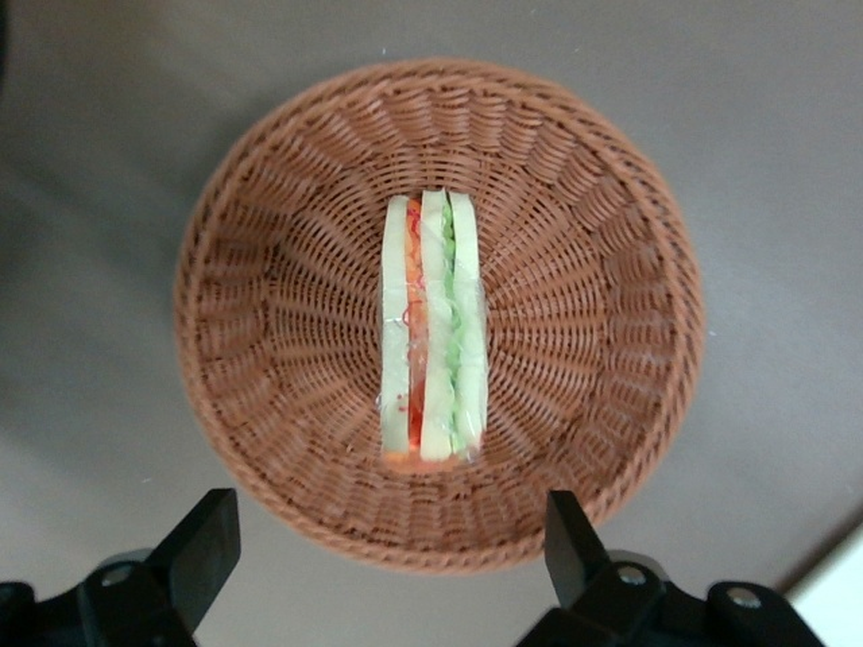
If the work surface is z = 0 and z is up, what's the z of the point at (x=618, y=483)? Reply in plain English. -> It's 2.4 inches up.
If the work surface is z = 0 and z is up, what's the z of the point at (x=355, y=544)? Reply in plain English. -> It's 2.2 inches up.
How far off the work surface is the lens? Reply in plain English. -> It's 13.2 inches up.
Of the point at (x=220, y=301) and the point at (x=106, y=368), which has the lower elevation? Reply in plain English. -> It's the point at (x=106, y=368).
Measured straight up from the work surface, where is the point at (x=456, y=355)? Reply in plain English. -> Its height is 4.0 inches.
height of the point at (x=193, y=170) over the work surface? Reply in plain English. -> Its height is 0.0 inches.
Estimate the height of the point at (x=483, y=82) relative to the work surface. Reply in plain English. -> Its height is 2.3 inches.
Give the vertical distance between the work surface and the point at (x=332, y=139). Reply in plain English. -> Its height is 1.3 inches.
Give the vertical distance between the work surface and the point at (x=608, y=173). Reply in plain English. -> It's 2.0 inches up.
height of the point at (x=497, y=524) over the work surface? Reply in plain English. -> Its height is 1.6 inches.
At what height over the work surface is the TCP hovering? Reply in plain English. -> I'd estimate 7.4 inches.
